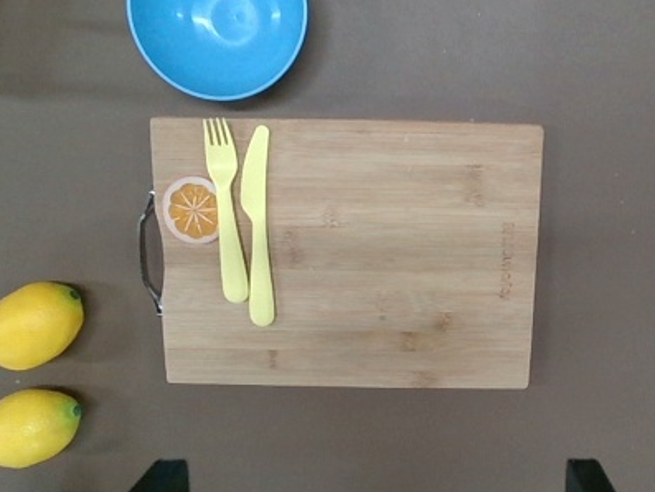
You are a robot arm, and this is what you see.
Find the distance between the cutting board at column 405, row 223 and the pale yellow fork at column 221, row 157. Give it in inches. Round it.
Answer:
6 in
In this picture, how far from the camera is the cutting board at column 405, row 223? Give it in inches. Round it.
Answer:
22 in
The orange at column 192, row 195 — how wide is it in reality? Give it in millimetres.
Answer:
46 mm
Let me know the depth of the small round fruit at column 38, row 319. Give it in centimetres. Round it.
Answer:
53 cm
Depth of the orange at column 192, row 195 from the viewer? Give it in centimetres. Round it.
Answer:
54 cm
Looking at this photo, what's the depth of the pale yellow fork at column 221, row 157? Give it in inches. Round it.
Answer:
21 in
